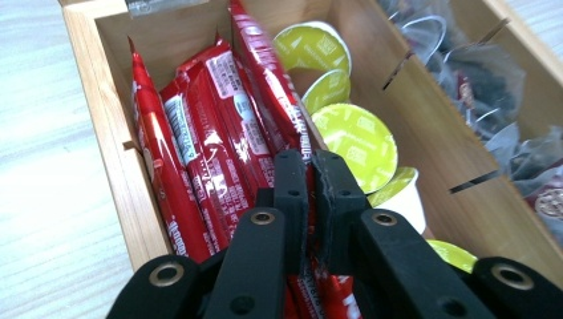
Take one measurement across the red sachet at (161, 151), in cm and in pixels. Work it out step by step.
Actual size ≈ 1.4 cm
Endpoints: (144, 157), (176, 146)
Size in the image = √((176 − 144)² + (157 − 146)²) = 34 px
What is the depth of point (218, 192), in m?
0.103
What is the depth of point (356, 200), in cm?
7.5
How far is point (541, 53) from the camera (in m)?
0.155
